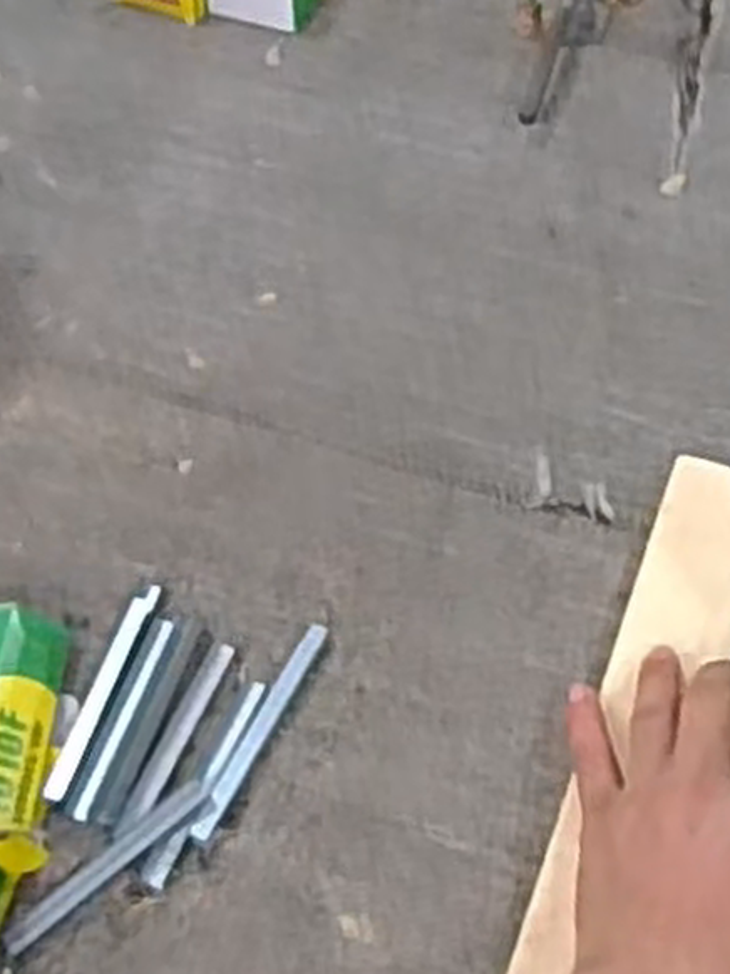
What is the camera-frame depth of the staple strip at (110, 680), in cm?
60.2
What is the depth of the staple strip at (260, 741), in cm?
60.0
